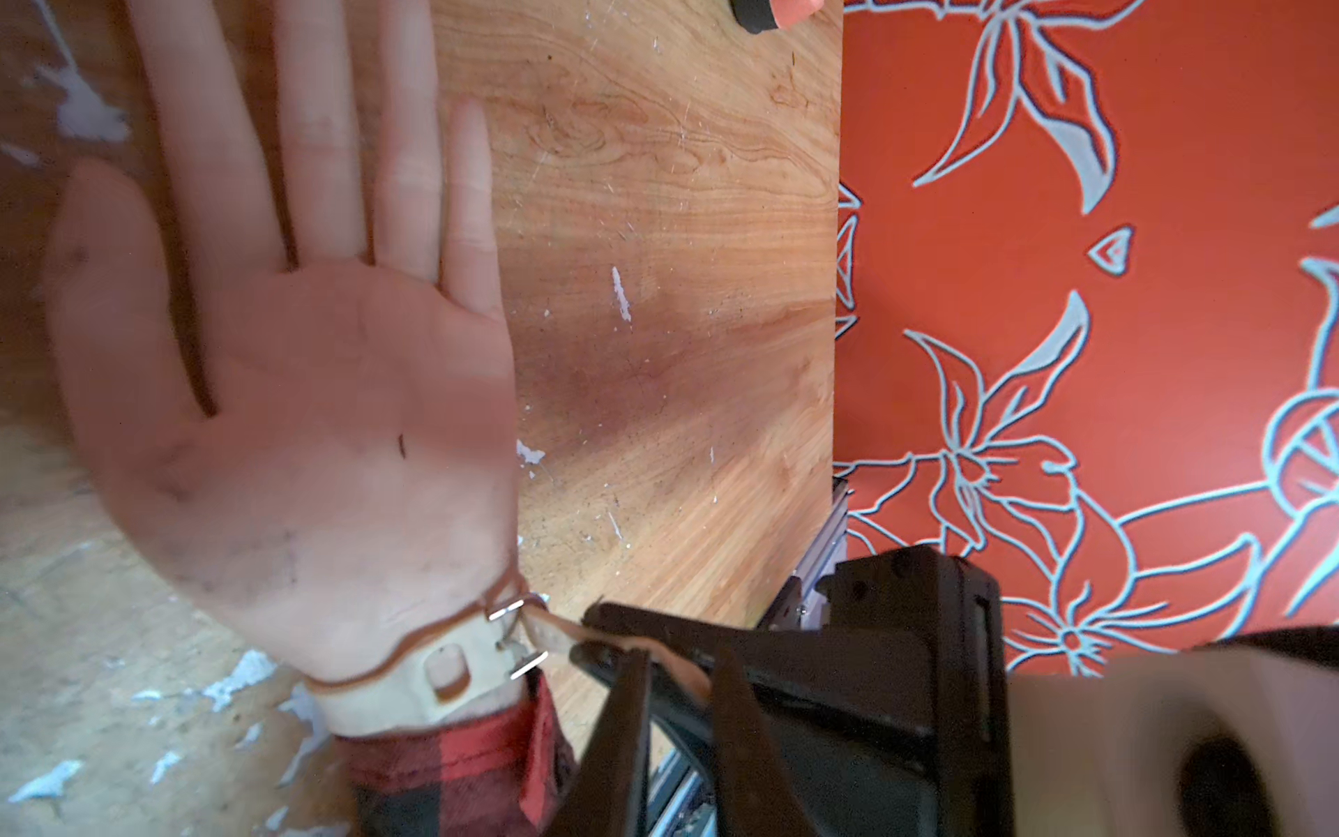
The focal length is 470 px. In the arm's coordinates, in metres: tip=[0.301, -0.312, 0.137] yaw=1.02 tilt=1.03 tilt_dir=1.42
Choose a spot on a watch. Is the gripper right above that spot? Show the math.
Watch: pixel (436, 678)
Spot straight below the gripper: (387, 539)
Offset right in the picture ~ -0.006 m (measured parallel to the ground, though from here the point appears right of the landing spot)
Offset up in the picture ~ -0.030 m
Picture right, in the arm's axes = (cos(yaw), sin(yaw)) = (cos(1.02), sin(1.02)) = (0.523, 0.852)
Picture up, in the arm's axes = (-sin(yaw), cos(yaw)) = (-0.852, 0.523)
Move = offset right * picture right + offset up * picture up = -0.006 * (0.523, 0.852) + (-0.030) * (-0.852, 0.523) = (0.022, -0.021) m
Goal = tip + move = (0.301, -0.312) + (0.022, -0.021) = (0.323, -0.333) m
Distance to move = sqrt(0.022**2 + (-0.021)**2) = 0.030 m
Lined up (within 0.02 m)? 0.030 >= 0.02, so no
